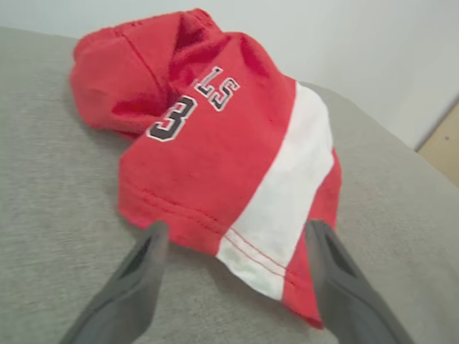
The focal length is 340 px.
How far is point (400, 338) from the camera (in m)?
0.069
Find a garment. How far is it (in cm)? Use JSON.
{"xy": [229, 170], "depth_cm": 17.3}
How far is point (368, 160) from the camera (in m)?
0.422
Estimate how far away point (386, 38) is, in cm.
81.1
